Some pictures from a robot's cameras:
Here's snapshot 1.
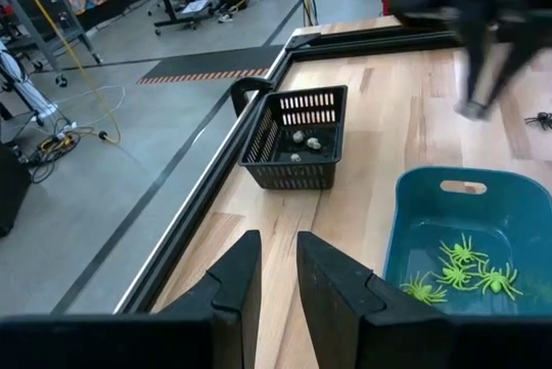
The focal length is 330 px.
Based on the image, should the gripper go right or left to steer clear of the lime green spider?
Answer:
left
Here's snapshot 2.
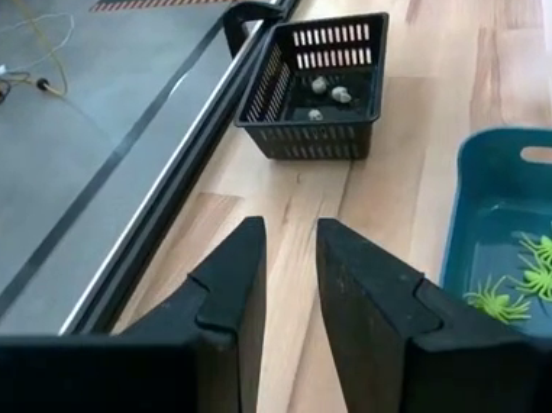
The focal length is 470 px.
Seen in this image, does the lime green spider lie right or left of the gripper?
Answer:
right
